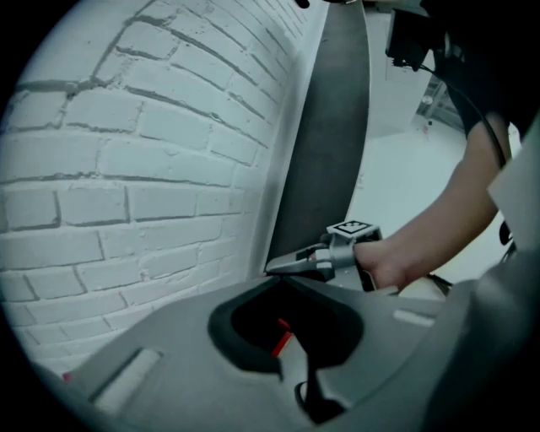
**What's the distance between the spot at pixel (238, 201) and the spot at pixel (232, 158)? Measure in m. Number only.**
0.102

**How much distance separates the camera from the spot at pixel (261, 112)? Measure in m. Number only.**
0.265

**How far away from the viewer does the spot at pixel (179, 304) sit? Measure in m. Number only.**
0.056

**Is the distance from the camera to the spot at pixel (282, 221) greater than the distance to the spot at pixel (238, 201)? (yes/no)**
Yes.

